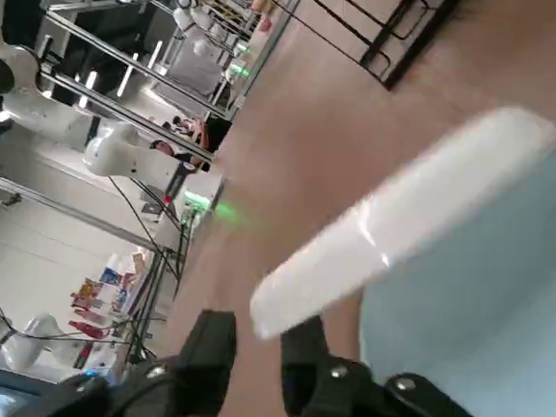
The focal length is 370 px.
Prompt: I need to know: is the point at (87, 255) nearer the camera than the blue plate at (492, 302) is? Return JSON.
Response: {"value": false}

